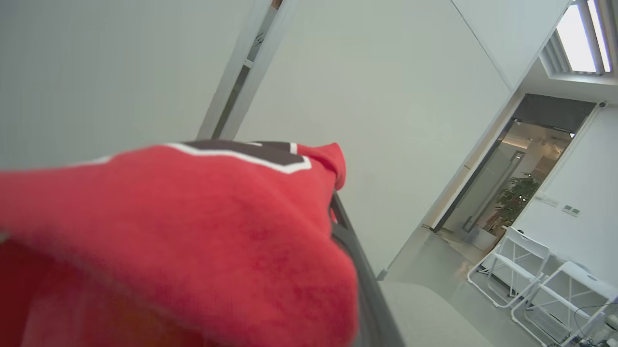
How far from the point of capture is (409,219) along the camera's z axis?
3.749ft

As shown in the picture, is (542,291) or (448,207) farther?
(448,207)

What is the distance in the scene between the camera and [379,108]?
79.9 centimetres

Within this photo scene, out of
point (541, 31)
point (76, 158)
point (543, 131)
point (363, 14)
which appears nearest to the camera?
point (76, 158)

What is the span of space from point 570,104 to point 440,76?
439.9 cm

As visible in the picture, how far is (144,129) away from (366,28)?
2.108ft

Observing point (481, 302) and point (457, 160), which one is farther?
point (481, 302)

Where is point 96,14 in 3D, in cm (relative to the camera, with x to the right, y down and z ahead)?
(-41.3, -30.9, 43.8)

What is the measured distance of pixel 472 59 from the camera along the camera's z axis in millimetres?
870

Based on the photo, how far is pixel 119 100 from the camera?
517 mm

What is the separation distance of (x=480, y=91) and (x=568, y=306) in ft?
8.805

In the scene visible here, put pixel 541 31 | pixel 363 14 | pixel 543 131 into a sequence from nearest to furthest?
pixel 363 14 < pixel 541 31 < pixel 543 131

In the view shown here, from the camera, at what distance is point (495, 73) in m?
0.952

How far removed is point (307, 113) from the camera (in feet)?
2.319

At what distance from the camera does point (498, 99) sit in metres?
1.034

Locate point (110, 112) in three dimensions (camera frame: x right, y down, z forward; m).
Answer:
(-0.444, -0.135, 0.519)

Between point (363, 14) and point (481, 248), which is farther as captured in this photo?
point (481, 248)

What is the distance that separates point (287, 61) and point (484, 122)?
3.150 ft

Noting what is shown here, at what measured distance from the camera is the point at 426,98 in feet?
2.823

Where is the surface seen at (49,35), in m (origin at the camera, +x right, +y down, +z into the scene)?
(-0.496, -0.263, 0.422)

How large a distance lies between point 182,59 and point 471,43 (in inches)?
37.53

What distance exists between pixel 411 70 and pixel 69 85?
0.910 m

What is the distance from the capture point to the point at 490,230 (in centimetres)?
409.6
